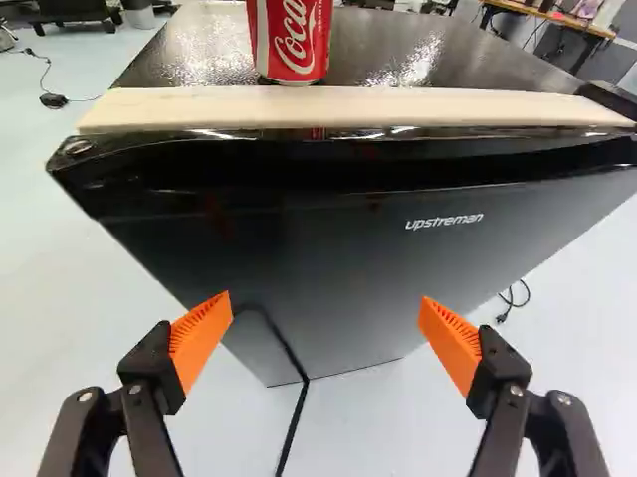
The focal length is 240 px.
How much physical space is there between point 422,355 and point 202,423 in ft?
2.371

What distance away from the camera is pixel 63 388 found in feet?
2.101

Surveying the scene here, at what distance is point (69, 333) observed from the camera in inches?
28.78

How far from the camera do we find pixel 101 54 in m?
2.244

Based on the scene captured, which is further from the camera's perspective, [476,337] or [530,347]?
[530,347]

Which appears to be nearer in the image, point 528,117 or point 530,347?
point 528,117

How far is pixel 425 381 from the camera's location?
31.93 inches

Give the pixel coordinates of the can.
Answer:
(290,39)

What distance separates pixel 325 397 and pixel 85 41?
166.85 inches

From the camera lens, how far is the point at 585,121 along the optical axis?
0.190m

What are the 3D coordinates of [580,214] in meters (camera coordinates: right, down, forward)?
(0.265, -0.038, 0.245)

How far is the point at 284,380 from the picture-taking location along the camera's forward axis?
25.42 inches

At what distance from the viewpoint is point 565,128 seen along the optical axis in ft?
0.609

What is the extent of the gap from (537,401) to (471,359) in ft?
0.097

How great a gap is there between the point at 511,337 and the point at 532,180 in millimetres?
1015

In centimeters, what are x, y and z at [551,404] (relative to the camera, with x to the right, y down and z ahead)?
(9.6, 6.7, 9.9)

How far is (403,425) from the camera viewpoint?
0.729 metres

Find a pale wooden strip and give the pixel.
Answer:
[348,106]

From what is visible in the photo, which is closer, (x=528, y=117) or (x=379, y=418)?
(x=528, y=117)
